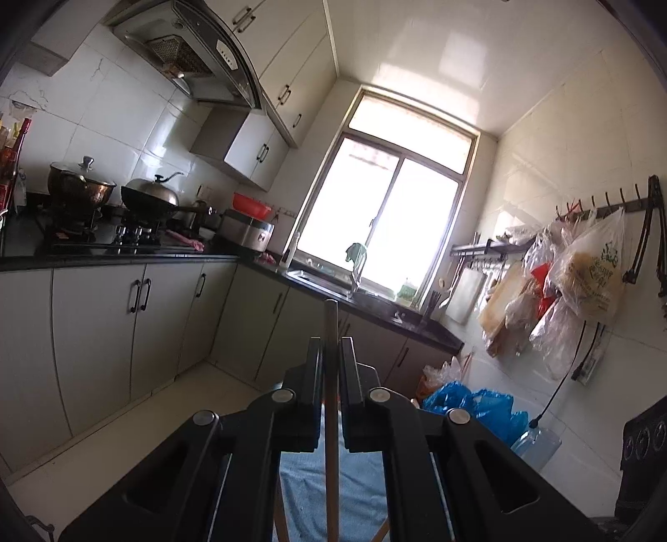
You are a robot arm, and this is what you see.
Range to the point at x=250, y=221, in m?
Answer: Approximately 1.40 meters.
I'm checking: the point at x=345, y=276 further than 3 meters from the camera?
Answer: No.
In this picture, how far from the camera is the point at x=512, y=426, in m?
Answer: Depth: 0.57 meters.
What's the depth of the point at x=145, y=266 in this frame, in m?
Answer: Close to 0.72 meters.
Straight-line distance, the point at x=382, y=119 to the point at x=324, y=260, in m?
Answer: I'd say 1.38 meters.
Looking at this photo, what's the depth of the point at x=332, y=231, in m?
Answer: Somewhere near 2.07 meters.
